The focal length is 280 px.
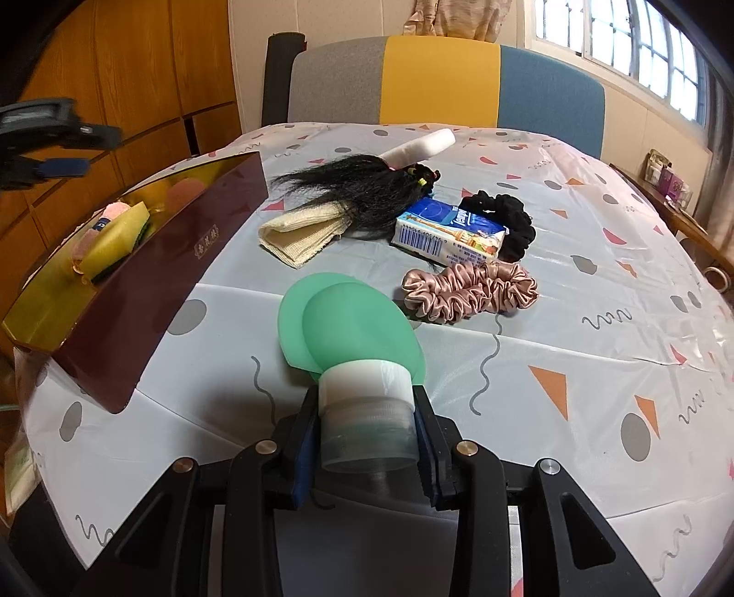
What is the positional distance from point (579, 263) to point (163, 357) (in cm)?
33.2

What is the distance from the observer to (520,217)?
18.2 cm

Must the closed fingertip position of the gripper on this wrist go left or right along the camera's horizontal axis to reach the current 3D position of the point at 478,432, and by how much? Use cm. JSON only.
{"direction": "right", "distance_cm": 4.9}

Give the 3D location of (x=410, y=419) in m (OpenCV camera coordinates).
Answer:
(0.015, 0.033, 0.090)

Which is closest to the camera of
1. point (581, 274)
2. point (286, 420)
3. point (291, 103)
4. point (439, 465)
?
point (439, 465)

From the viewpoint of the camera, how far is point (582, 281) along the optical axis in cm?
18.5

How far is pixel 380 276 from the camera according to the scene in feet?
0.595

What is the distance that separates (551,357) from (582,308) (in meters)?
0.066

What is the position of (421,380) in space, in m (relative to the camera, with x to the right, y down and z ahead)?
(0.024, 0.025, 0.117)

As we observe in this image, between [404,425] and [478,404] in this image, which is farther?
[478,404]

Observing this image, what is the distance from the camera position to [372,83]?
0.691 metres

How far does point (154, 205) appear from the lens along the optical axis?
30.0cm

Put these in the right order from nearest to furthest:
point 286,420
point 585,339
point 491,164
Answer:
point 286,420
point 585,339
point 491,164

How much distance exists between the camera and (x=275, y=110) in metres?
0.906

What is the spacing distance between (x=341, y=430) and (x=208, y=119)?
59.74 inches

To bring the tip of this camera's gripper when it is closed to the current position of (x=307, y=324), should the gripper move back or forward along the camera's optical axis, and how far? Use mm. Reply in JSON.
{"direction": "back", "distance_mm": 23}

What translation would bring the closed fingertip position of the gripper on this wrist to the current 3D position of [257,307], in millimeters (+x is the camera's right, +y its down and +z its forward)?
(-66, -44, 33)

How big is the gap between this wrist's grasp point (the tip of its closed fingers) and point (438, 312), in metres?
0.059

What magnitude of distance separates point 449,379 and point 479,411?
0.072 feet

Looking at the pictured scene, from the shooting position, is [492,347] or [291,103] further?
[291,103]

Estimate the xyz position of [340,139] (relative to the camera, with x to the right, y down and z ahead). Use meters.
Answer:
(-0.050, -0.360, 0.480)

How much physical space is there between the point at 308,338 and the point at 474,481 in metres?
0.075

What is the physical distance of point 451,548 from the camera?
2.99 inches

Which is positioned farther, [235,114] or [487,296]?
[235,114]

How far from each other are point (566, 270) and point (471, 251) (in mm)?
106

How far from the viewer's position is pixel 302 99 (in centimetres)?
79.7

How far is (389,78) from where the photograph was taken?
0.664m
